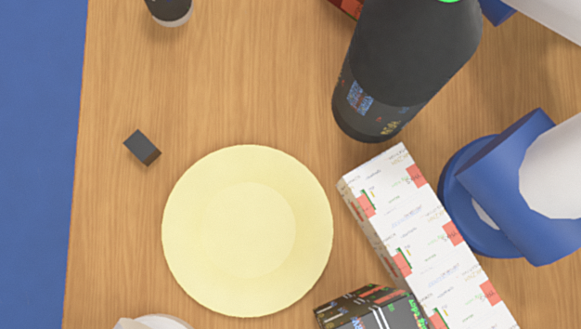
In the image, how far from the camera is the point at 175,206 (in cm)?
61.3

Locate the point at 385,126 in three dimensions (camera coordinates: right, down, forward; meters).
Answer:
(0.091, -0.036, 0.563)

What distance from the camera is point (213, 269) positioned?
2.005 ft

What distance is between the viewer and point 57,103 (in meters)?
1.474

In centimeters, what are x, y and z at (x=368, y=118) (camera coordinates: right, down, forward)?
(7.3, -4.3, 54.7)

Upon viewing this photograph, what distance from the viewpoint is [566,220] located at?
0.490 meters

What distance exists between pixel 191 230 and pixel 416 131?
265mm

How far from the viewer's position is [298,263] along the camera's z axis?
0.611 meters

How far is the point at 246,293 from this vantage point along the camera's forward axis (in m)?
0.604

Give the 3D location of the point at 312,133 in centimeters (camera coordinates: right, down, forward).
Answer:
(2.4, -3.4, 64.4)

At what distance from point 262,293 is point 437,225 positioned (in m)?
0.189

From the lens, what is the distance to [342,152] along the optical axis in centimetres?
64.2

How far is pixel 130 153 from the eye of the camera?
635mm

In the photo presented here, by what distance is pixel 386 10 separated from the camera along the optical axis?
1.300 ft

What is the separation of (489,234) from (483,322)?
93mm

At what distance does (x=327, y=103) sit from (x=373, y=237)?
0.519 feet
